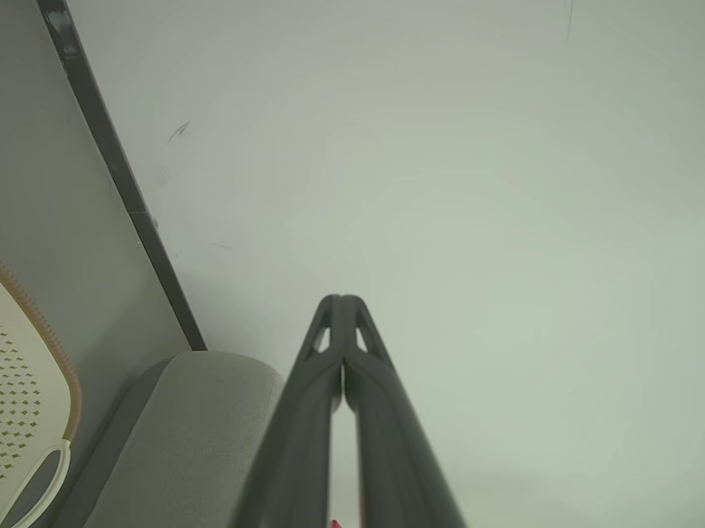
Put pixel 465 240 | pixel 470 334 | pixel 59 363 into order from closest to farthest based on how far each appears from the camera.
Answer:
pixel 59 363
pixel 465 240
pixel 470 334

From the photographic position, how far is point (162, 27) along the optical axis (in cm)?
61.0

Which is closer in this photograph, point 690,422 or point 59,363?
point 59,363

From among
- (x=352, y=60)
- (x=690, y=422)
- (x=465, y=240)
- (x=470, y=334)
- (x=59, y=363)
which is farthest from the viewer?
(x=690, y=422)

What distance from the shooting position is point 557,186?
0.760m

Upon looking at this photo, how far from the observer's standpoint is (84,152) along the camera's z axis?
27.08 inches

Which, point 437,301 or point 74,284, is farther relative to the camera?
point 437,301

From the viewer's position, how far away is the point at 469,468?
4.514 ft

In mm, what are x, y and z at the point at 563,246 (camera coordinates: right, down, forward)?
(487, -40, 837)

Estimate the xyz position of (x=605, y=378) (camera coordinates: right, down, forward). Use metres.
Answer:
(0.751, 0.342, 1.078)

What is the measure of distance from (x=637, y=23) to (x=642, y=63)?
0.231 feet

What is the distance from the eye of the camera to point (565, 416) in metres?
1.181

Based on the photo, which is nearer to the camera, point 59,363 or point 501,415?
point 59,363

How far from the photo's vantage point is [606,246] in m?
0.835

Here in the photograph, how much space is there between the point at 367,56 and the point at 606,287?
0.785 meters

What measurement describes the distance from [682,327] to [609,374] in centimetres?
22.9

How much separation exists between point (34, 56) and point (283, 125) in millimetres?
431

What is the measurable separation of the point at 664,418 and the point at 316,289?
123.3 cm

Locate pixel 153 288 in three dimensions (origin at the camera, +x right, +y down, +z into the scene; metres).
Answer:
(-0.508, 0.064, 0.918)

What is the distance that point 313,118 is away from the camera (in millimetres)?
699

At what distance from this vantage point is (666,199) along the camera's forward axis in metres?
0.768

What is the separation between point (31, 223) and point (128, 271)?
0.264 m

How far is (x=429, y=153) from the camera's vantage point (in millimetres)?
733
